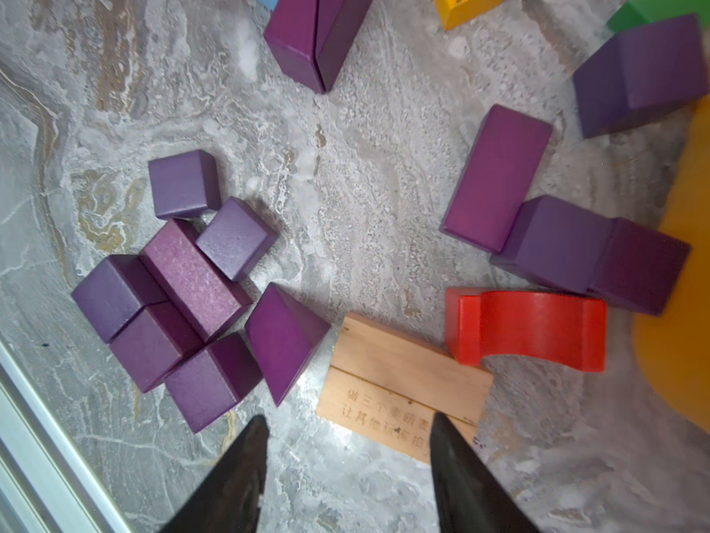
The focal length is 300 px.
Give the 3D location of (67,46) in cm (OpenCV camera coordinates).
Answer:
(-17.5, -12.5, 17.3)

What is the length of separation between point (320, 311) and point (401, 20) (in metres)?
0.150

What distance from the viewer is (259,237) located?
0.151 m

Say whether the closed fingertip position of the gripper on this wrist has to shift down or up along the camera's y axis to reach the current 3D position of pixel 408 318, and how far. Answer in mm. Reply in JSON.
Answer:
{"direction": "up", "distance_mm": 23}

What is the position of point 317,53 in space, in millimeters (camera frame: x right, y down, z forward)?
(-17, -88, 131)

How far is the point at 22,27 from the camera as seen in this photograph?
17.5cm

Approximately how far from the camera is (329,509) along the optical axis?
0.167m

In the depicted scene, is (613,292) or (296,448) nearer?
(613,292)

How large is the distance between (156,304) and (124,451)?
99 mm

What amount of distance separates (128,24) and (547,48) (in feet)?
0.763

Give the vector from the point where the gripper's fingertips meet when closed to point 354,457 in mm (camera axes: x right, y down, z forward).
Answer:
(3, 48, 69)

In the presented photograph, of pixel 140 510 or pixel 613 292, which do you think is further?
pixel 140 510

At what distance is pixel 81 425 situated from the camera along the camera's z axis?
18.0 cm

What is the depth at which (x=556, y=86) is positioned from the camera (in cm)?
15.1

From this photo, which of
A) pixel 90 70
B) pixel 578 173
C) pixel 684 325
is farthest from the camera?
pixel 90 70

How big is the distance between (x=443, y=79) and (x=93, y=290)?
0.203 m

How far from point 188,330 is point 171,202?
0.063 m

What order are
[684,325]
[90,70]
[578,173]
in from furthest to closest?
[90,70]
[578,173]
[684,325]

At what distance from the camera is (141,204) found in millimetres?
172

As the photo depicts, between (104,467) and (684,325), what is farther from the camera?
(104,467)

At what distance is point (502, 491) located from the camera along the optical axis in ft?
0.220

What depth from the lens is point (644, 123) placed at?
141mm

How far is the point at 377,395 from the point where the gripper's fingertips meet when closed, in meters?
0.055

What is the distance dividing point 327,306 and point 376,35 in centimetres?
13.7

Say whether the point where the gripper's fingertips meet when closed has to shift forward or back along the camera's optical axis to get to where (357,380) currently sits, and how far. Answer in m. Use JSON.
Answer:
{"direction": "forward", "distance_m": 0.053}

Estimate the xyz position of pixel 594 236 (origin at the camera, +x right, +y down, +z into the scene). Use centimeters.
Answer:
(9.5, -1.1, 12.3)

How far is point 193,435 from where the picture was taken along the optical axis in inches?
6.82
